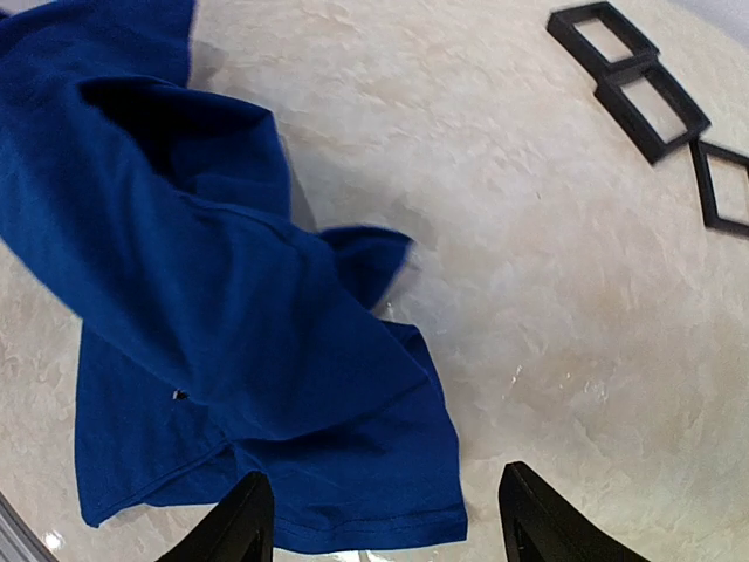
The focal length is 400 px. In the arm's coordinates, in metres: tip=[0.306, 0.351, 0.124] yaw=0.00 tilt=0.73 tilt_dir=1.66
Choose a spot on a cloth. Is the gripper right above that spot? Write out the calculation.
Cloth: at (144, 186)
Where the gripper would land: (395, 448)
Error right in the image ≈ -0.074 m
Error up in the image ≈ 0.087 m
Image right, in the arm's axes = (cos(yaw), sin(yaw)) = (cos(0.00), sin(0.00)) = (1.000, 0.000)
Image up, in the arm's axes = (-sin(yaw), cos(yaw)) = (0.000, 1.000)
Move = error right * image right + error up * image up = -0.074 * (1.000, 0.000) + 0.087 * (0.000, 1.000) = (-0.074, 0.087) m
Target = tip + move = (0.306, 0.351) + (-0.074, 0.087) = (0.232, 0.438) m
Distance to move = sqrt((-0.074)^2 + 0.087^2) = 0.114 m
Lined up (within 0.02 m)? 0.114 >= 0.02, so no
